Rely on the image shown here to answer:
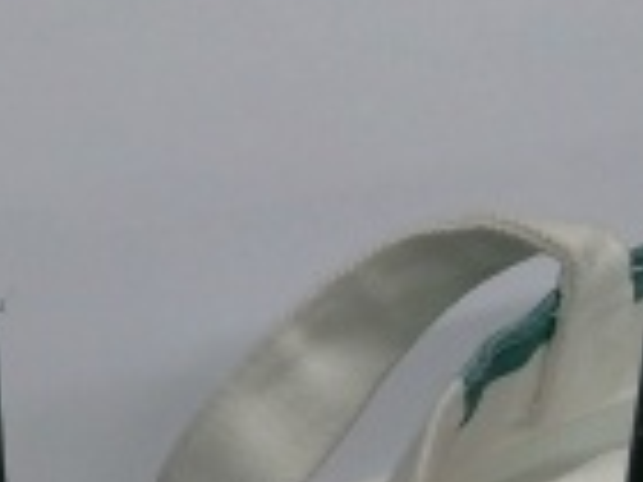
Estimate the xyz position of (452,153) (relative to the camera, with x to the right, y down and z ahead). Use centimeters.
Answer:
(4.3, -2.9, 34.7)

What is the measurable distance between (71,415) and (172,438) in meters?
0.026

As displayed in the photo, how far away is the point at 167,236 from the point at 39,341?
0.056 metres

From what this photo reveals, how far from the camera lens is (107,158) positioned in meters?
0.321

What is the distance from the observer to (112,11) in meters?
0.393

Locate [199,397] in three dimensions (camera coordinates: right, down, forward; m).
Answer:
(-0.031, 0.040, 0.250)

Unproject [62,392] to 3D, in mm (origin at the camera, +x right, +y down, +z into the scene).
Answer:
(-66, 38, 244)

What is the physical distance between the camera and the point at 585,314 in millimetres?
175

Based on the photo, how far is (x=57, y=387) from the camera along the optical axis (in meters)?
0.245

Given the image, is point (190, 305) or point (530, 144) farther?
point (530, 144)

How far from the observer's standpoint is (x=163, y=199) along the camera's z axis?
308mm

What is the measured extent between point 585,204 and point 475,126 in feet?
0.165

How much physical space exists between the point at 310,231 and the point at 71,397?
0.312 feet

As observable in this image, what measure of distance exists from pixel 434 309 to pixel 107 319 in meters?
0.114

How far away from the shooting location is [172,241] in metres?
0.294

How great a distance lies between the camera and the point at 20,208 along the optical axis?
0.296m

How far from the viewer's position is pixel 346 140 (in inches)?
13.60

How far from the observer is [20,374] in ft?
0.809

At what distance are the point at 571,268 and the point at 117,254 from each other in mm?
154
